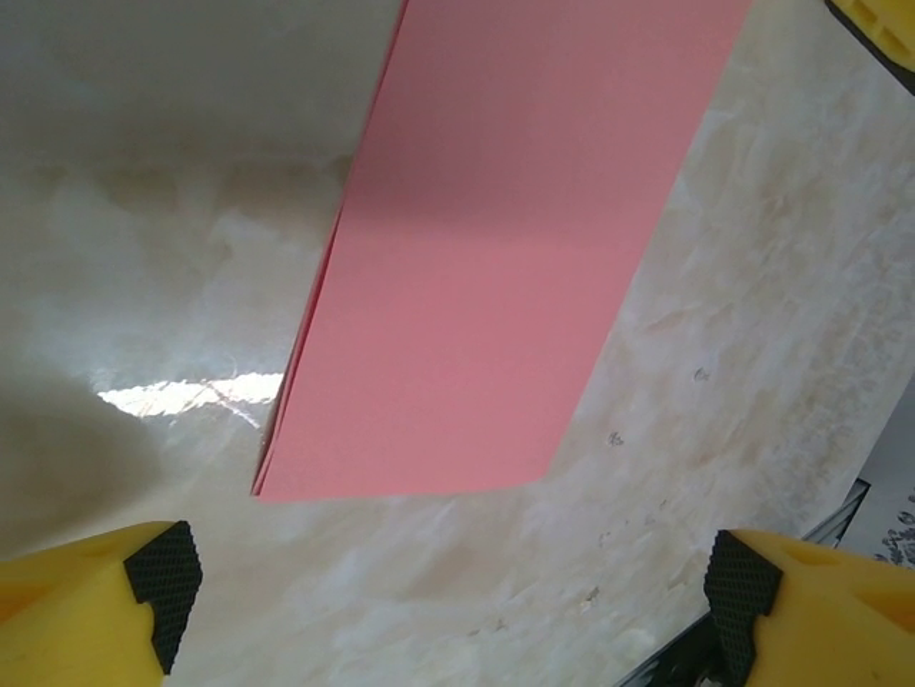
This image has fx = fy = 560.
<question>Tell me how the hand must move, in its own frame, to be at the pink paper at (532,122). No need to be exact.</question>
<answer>right: 2 cm, up: 6 cm, forward: 6 cm</answer>
